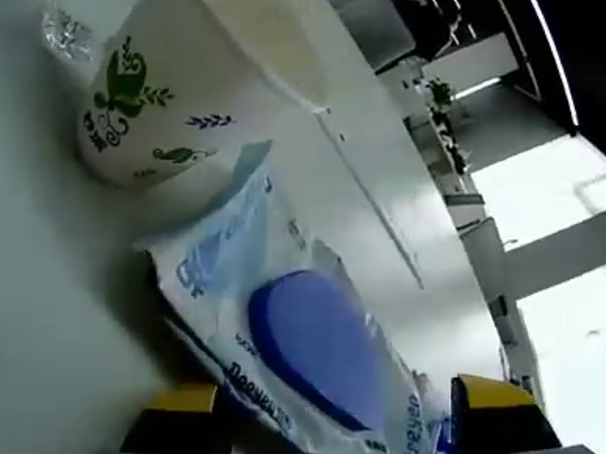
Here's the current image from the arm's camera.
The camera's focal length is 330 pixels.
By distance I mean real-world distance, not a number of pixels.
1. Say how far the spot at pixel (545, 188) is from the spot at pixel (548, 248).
It's about 99.4 cm.
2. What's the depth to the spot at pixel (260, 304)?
The depth is 12.6 cm.
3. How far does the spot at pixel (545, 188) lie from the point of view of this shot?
303.8 cm or so.
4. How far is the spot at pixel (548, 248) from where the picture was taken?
Depth: 246.6 cm.
